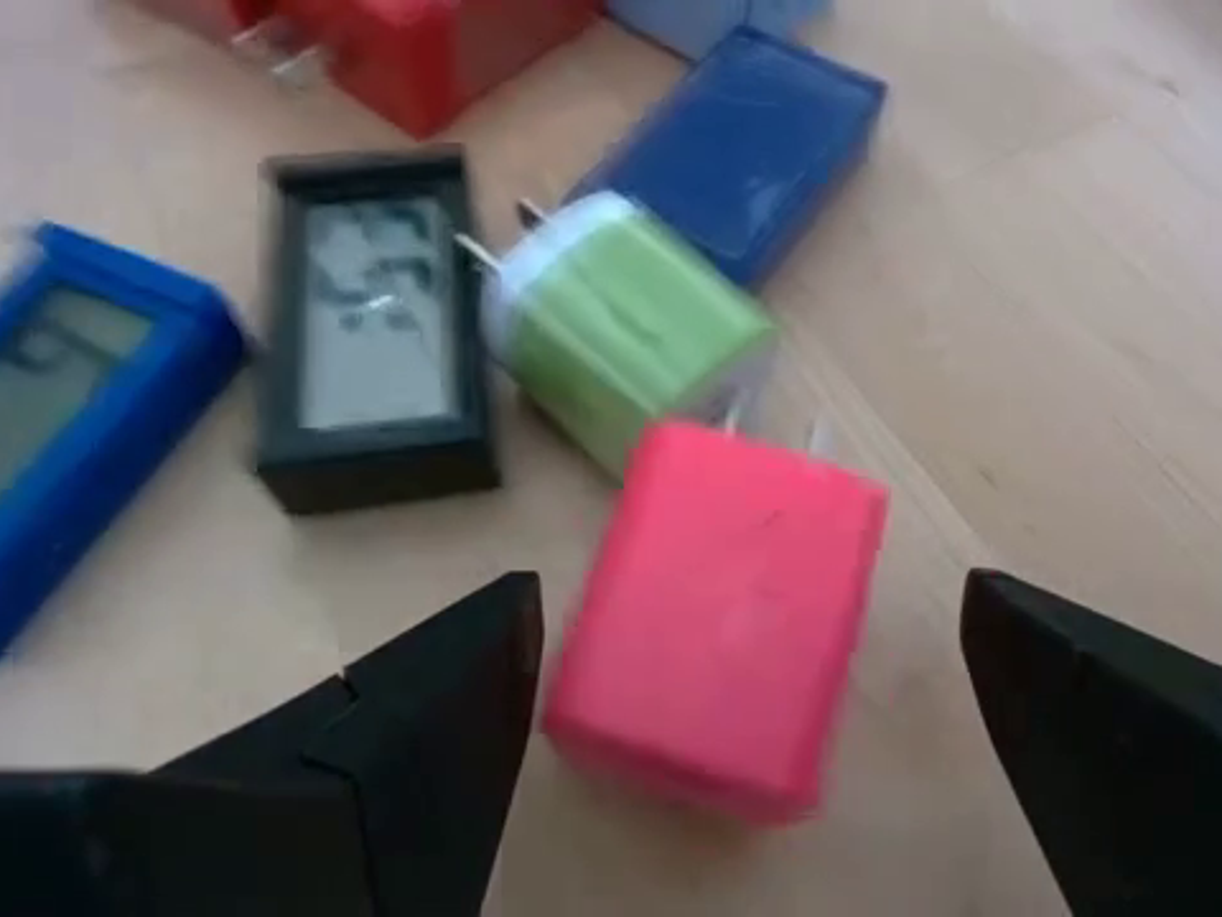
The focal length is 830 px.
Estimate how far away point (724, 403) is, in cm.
11.8
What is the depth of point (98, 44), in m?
0.176
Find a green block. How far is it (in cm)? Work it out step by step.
Location: (630, 319)
Edge pixels: (527, 234), (709, 416)
Apparent size = √((709 - 527)² + (416 - 234)²) = 257 px
Actual size ≈ 3.7 cm
Depth = focal length × actual size / apparent size = 830 × 3.7 / 257 = 11.9 cm
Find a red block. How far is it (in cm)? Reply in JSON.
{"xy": [719, 615], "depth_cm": 9.3}
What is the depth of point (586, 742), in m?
0.090
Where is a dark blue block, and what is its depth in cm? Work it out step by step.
Location: (754, 126)
Edge pixels: (667, 97), (815, 214)
Apparent size = √((815 - 667)² + (214 - 97)²) = 189 px
Actual size ≈ 3.5 cm
Depth = focal length × actual size / apparent size = 830 × 3.5 / 189 = 15.4 cm
